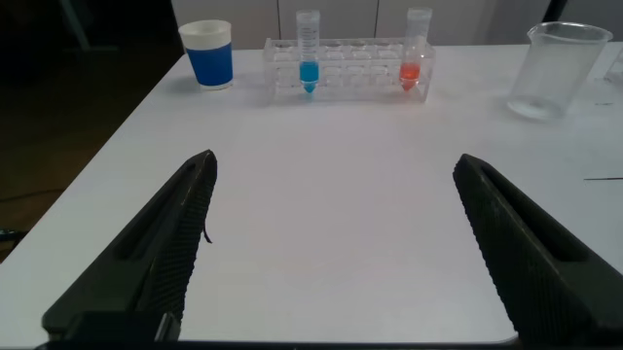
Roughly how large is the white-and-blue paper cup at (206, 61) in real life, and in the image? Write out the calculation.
True size ≈ 10.6 cm
Opposite edges: (204, 21), (208, 89)
Size in pixels = √((208 - 204)² + (89 - 21)²) = 68 px
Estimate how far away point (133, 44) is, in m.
3.01
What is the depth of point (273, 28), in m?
1.31
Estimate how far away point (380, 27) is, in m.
1.29
